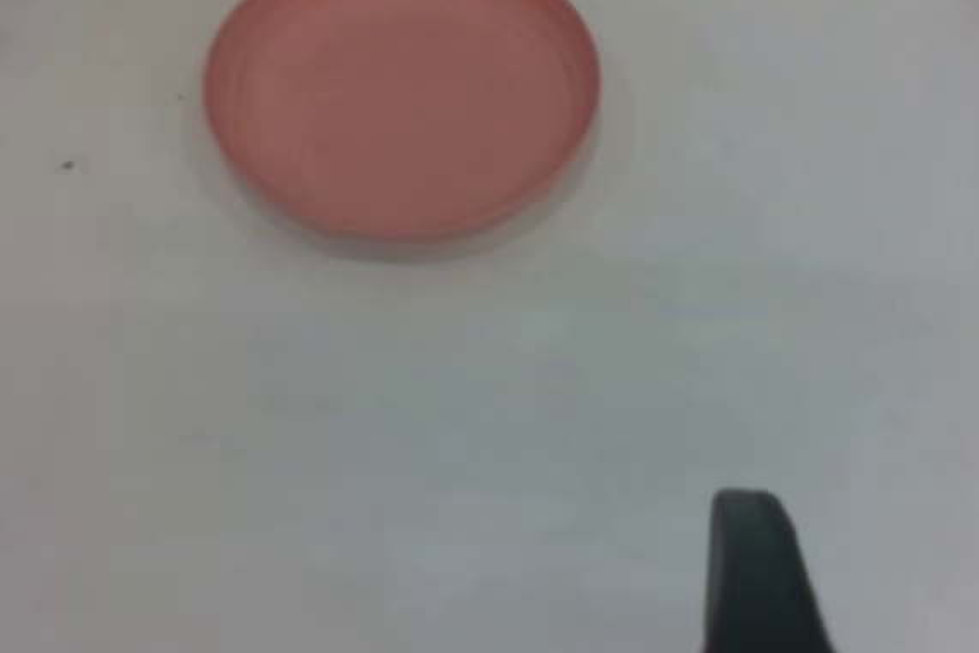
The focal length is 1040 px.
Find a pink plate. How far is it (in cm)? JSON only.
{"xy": [403, 88], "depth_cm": 55.5}
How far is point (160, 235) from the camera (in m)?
0.507
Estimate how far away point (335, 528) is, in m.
0.435
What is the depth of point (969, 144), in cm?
55.6
